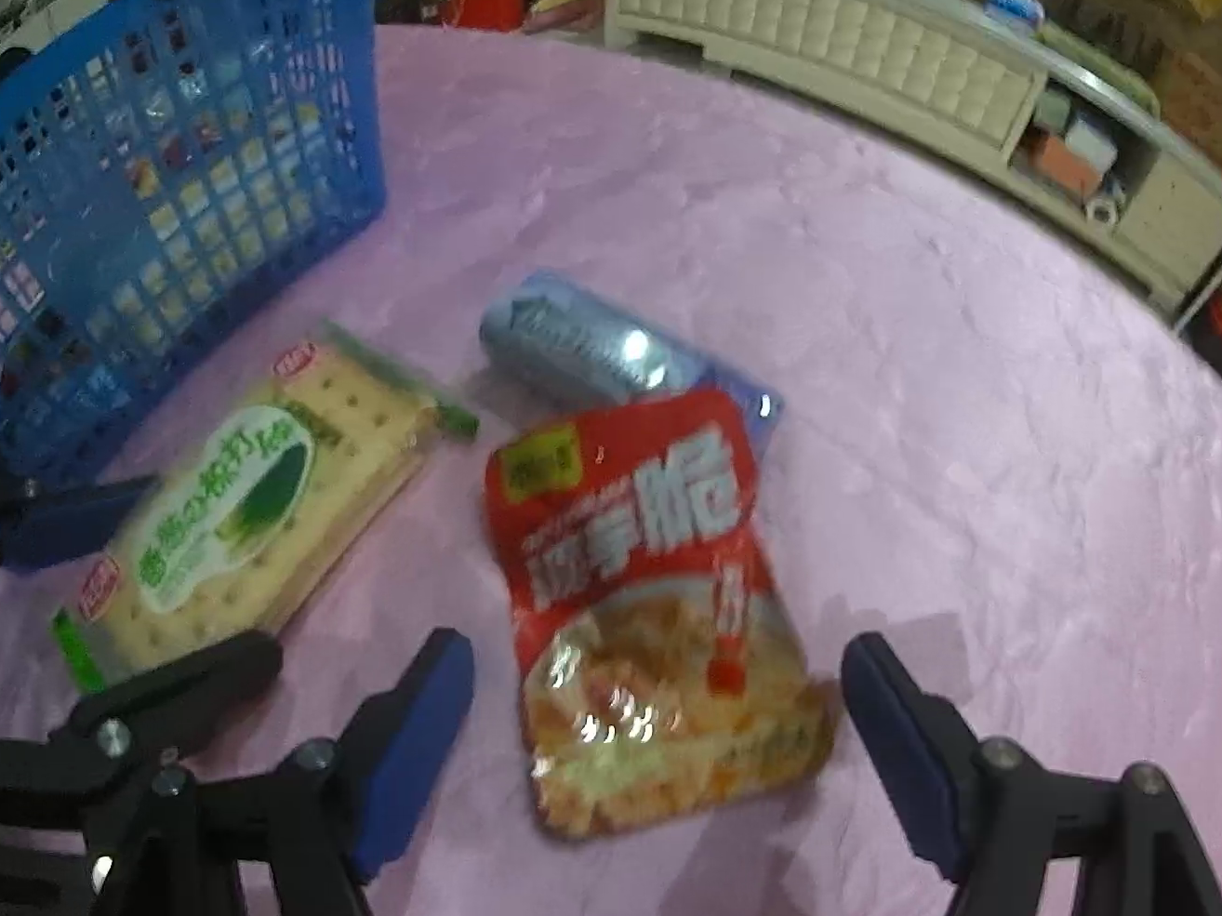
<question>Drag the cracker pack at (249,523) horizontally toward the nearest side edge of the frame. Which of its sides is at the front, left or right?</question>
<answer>left</answer>
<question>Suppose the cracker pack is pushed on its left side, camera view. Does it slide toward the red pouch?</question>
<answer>yes</answer>
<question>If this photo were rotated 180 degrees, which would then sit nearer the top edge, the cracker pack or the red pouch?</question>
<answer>the red pouch</answer>
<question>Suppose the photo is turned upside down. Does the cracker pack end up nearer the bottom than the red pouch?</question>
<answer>yes</answer>
